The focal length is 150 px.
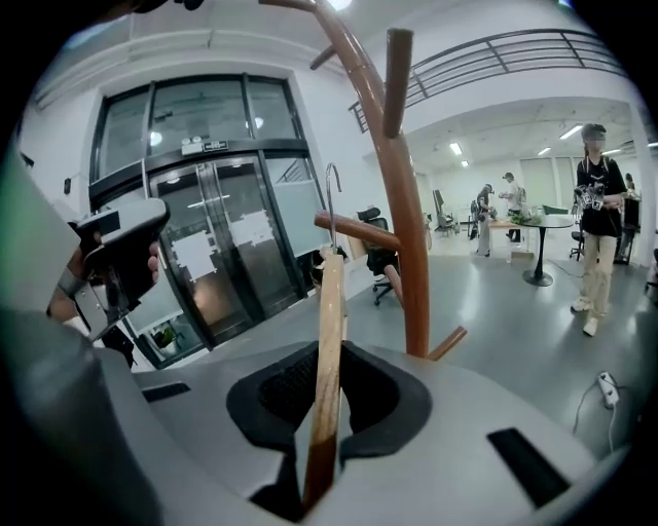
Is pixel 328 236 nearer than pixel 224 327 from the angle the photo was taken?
No

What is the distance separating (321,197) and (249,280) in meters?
1.975

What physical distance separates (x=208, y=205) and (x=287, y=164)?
152.6 centimetres

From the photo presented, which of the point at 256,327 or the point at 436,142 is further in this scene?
the point at 436,142

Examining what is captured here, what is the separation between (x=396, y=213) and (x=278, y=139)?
10.173 feet

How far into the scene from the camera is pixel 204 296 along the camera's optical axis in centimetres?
175.4

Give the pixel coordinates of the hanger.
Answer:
(331, 298)

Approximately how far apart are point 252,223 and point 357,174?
2.378 meters

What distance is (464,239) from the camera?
161.53 inches

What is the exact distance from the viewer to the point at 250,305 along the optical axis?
2164 millimetres

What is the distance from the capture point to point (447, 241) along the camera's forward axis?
4.388 metres

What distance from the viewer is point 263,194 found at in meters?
2.192

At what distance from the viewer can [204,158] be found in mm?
1559

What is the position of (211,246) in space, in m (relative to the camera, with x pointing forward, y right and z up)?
(1.792, -1.652, 0.249)

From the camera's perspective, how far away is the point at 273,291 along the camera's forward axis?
2.397 meters

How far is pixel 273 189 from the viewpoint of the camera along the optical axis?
91.10 inches

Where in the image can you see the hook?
[331,210]

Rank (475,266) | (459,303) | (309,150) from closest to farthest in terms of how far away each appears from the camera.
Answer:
(459,303), (475,266), (309,150)

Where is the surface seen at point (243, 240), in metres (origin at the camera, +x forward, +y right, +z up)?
(2.056, -1.297, 0.340)

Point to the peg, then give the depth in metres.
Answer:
(362, 231), 0.152 metres
